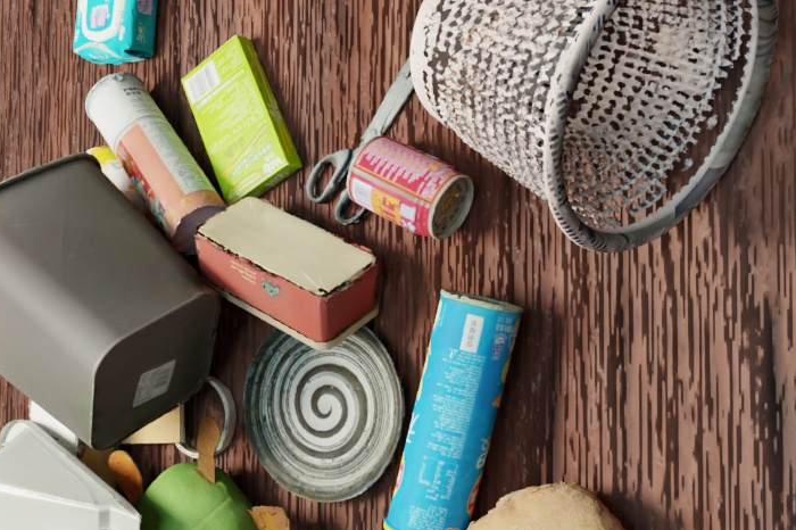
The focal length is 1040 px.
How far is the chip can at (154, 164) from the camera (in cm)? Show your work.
Edges: (87, 94), (195, 254)
Physical size parallel to the image plane: about 20.1 cm
Size in pixels = sqrt((195 - 87)^2 + (254 - 94)^2) = 193 px
Distance = focal length * physical size / size in pixels = 1040 * 20.1 / 193 = 108.3 cm
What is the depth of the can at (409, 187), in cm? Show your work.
Edges: (353, 161), (466, 216)
Physical size parallel to the image plane: about 11.0 cm
Size in pixels = sqrt((466 - 353)^2 + (216 - 161)^2) = 126 px
Distance = focal length * physical size / size in pixels = 1040 * 11.0 / 126 = 90.8 cm
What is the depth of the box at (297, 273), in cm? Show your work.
Edges: (197, 230), (377, 313)
Physical size parallel to the image plane: about 18.3 cm
Size in pixels = sqrt((377 - 197)^2 + (313 - 230)^2) = 198 px
Distance = focal length * physical size / size in pixels = 1040 * 18.3 / 198 = 96.1 cm
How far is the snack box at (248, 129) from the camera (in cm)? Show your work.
Edges: (210, 54), (267, 191)
Physical size parallel to the image plane: about 15.1 cm
Size in pixels = sqrt((267 - 210)^2 + (191 - 54)^2) = 148 px
Distance = focal length * physical size / size in pixels = 1040 * 15.1 / 148 = 106.1 cm
